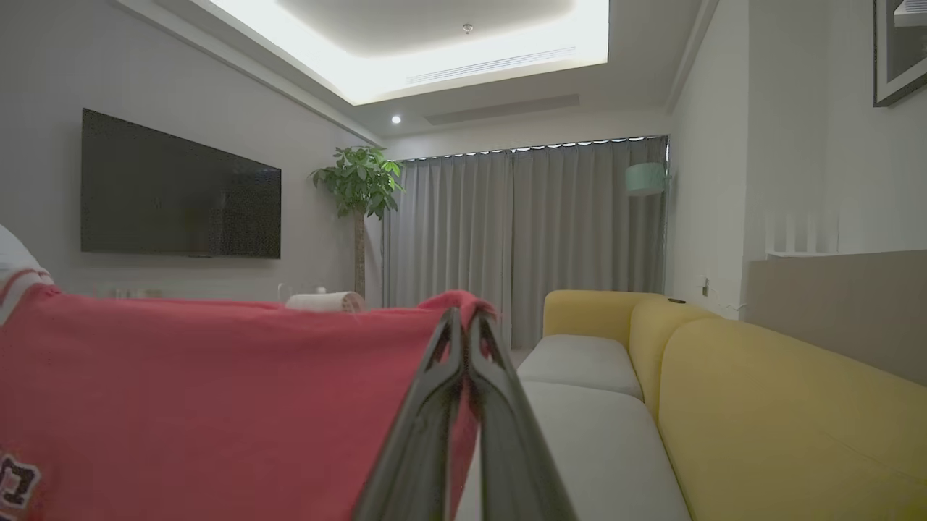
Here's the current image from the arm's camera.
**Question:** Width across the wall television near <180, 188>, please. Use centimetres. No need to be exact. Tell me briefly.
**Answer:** The real width of the wall television near <180, 188> is roughly 72 cm.

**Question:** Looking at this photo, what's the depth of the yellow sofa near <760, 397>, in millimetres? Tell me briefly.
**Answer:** The camera sees the yellow sofa near <760, 397> at a depth of 573 mm.

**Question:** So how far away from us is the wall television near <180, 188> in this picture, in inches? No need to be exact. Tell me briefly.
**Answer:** Measured from the camera, the wall television near <180, 188> is 84 in away.

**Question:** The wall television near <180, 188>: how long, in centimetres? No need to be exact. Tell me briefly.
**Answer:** At full length, the wall television near <180, 188> measures close to 121 cm.

